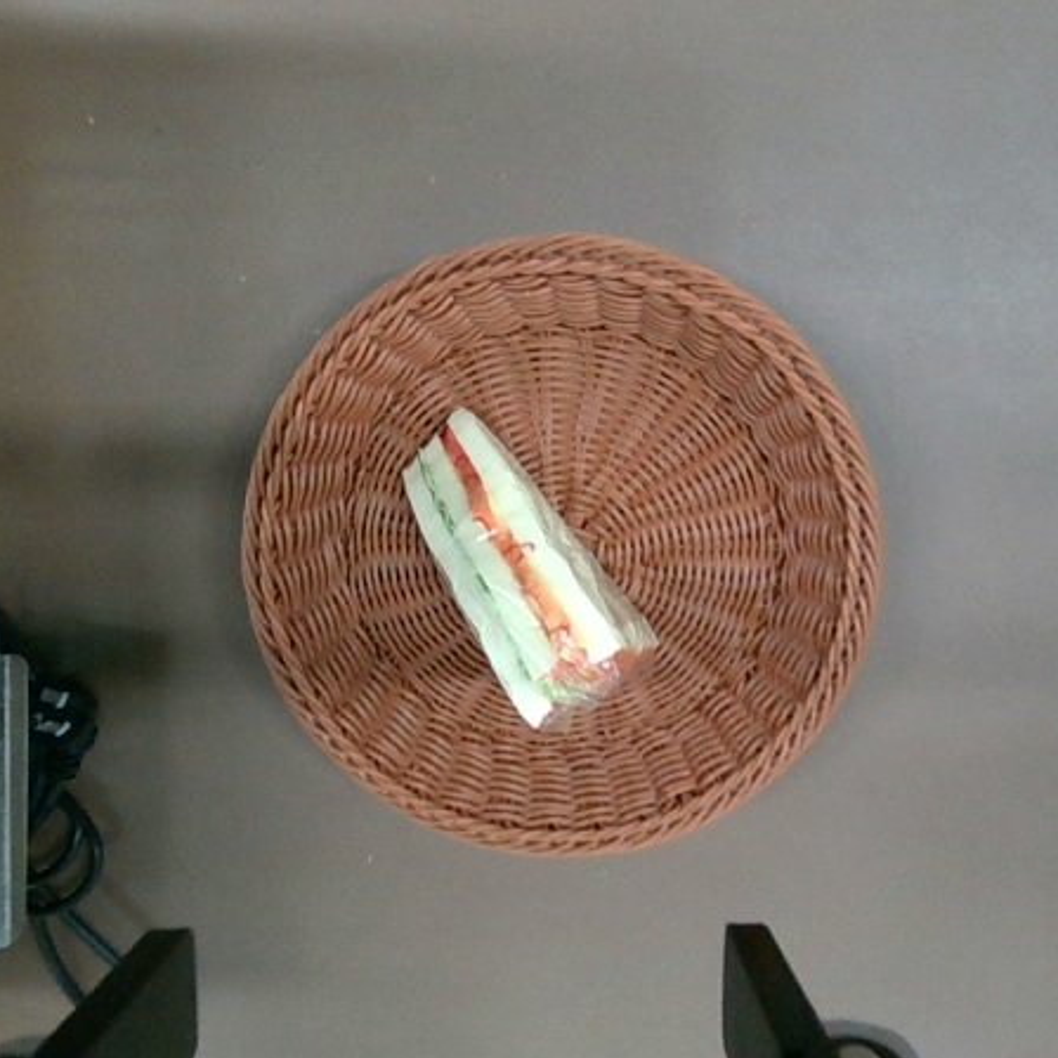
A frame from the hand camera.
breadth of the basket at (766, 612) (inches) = 11.4
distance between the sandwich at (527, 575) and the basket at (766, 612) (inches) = 5.9
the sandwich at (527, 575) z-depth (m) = 0.376
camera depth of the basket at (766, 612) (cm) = 47.1
